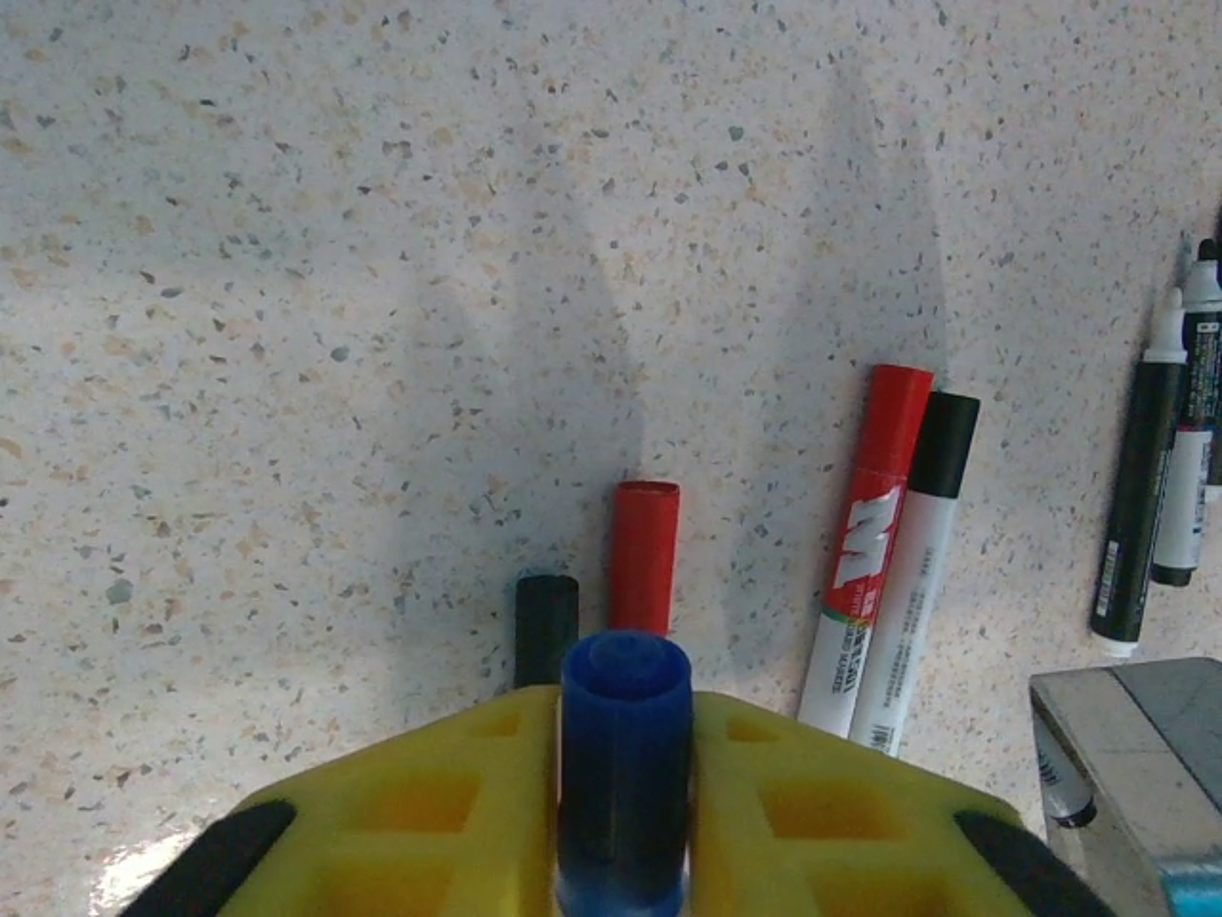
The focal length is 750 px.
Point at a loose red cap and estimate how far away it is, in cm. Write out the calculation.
Location: (644, 554)
Endpoints: (609, 554), (677, 559)
Span in pixels = sqrt((677 - 609)^2 + (559 - 554)^2) = 68 px
Physical span: about 1.7 cm
Distance = focal length * physical span / span in pixels = 750 * 1.7 / 68 = 18.8 cm
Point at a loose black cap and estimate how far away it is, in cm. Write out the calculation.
Location: (545, 621)
Endpoints: (514, 630), (577, 630)
Span in pixels = 577 - 514 = 63 px
Physical span: about 1.5 cm
Distance = focal length * physical span / span in pixels = 750 * 1.5 / 63 = 17.9 cm
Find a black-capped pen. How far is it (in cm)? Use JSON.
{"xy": [917, 554], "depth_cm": 22.3}
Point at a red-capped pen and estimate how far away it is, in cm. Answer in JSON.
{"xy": [869, 535], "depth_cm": 21.2}
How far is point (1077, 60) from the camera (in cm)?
23.3
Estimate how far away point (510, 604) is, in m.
0.181
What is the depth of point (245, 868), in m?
0.055
